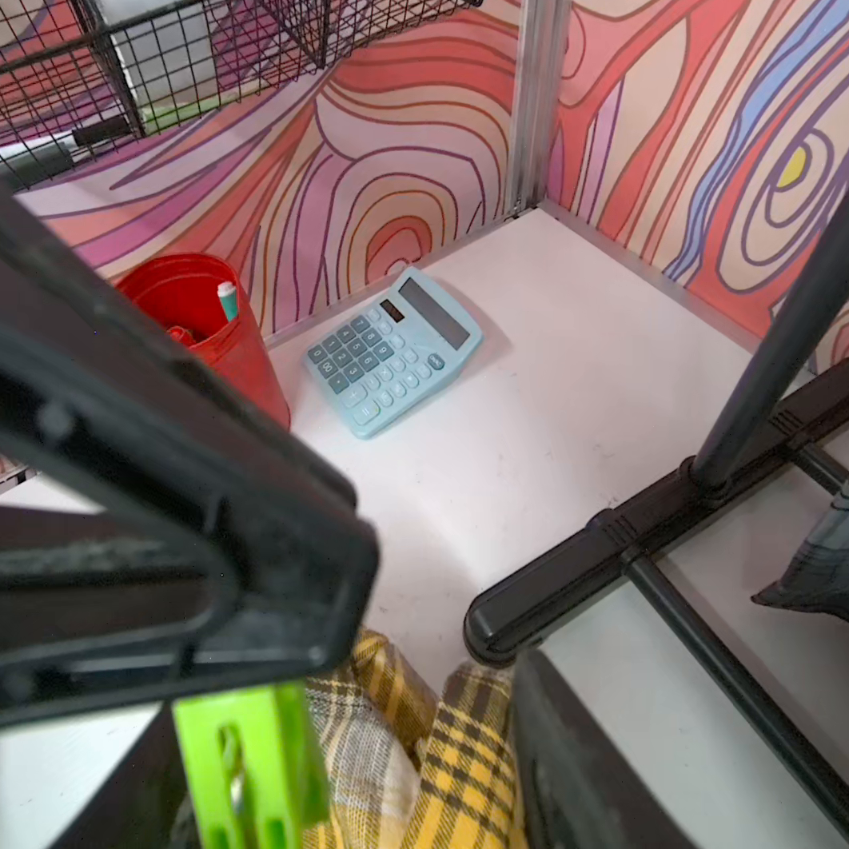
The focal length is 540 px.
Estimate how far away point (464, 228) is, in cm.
69.4
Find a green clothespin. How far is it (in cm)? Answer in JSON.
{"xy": [251, 767], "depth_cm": 5.8}
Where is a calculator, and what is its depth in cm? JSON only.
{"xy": [393, 352], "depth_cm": 51.0}
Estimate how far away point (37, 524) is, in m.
0.065
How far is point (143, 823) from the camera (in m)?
0.060
